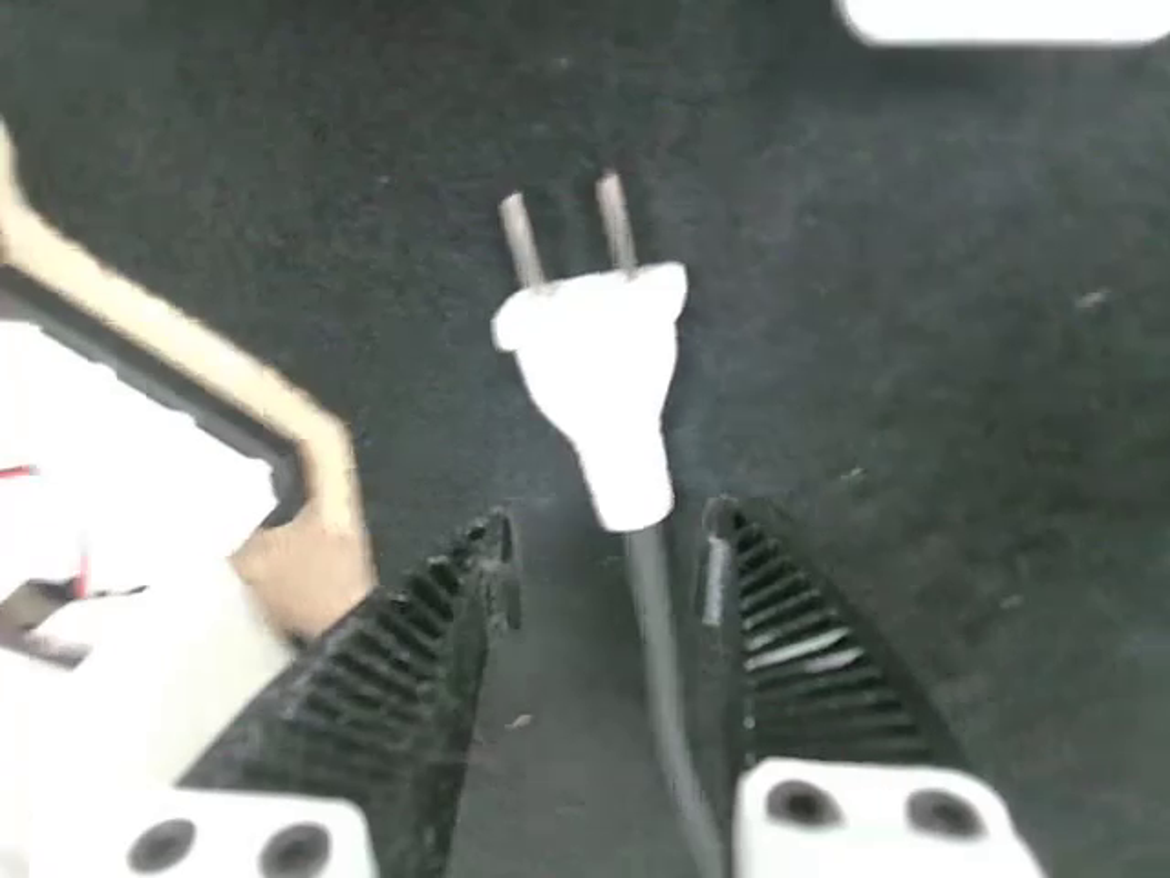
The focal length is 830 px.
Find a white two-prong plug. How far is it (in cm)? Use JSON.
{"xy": [591, 339], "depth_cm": 11.3}
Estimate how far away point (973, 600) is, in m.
0.135
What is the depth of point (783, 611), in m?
0.100
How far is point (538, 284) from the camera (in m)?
0.120
